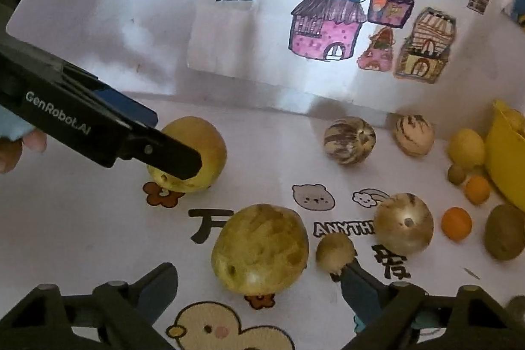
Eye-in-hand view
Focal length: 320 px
<question>From the yellow fruit at pixel [259, 256], how far is the lemon at pixel [466, 148] (m)? Format: JSON</question>
<answer>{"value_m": 0.366}</answer>
<question>Confirm or deny: the yellow fruit at pixel [259, 256] is wider than 0.03 m. Format: JSON</question>
<answer>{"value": true}</answer>
<question>Estimate the distance between the camera and the lemon at pixel [466, 148]. Measure in m. Format: JSON</question>
<answer>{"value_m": 0.370}</answer>
